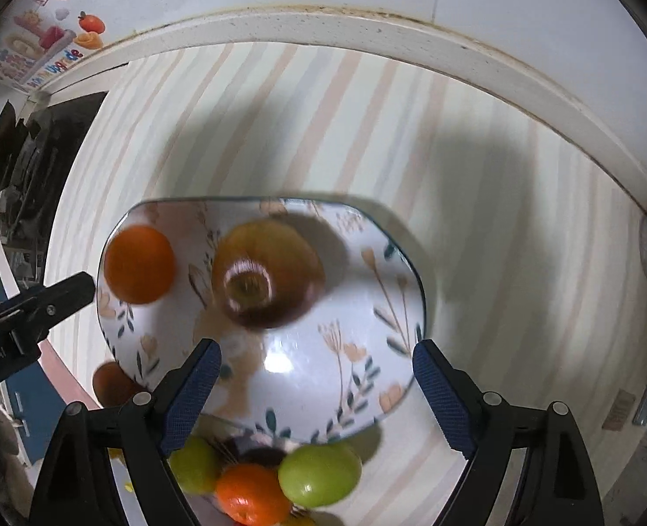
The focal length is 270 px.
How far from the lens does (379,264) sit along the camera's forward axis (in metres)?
0.161

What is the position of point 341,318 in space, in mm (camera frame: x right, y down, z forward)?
(12, 36, 174)

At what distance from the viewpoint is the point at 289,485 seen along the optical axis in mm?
132

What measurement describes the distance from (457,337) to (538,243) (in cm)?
10.1

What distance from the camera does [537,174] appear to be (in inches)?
6.46

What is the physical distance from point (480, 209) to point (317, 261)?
12.9 cm

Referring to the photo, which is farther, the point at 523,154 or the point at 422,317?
the point at 523,154

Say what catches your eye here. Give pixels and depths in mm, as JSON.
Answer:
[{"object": "striped cloth", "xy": [300, 124], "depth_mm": 196}, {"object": "apple", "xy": [269, 273], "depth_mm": 124}]

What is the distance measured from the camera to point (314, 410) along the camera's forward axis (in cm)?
16.6

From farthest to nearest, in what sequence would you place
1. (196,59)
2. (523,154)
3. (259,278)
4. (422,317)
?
(196,59)
(523,154)
(422,317)
(259,278)

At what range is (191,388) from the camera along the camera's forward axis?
7.9 cm

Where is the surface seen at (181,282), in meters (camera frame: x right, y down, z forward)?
(-0.113, 0.015, 0.195)

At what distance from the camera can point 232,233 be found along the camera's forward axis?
13.9 centimetres

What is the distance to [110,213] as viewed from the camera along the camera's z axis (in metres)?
0.225

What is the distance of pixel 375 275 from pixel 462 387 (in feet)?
0.322

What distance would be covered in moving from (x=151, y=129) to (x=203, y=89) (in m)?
0.072

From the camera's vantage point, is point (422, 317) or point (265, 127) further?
point (265, 127)

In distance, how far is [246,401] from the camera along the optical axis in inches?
6.78
